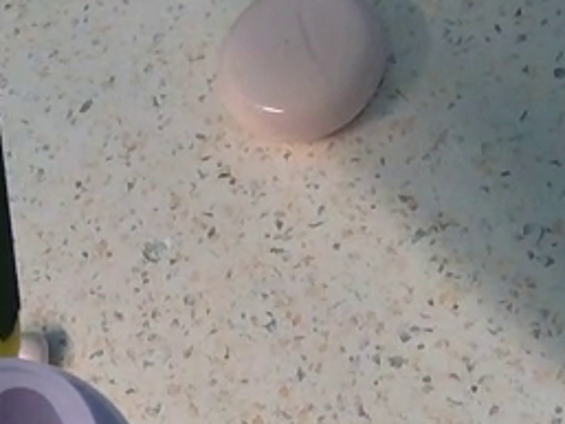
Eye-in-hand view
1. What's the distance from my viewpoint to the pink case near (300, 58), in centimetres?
25.7 cm
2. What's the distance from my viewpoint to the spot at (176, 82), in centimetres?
29.2 cm
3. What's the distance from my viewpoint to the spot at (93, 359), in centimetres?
26.0 cm
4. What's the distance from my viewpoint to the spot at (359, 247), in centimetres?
25.1 cm
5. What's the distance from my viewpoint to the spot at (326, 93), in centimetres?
25.2 cm
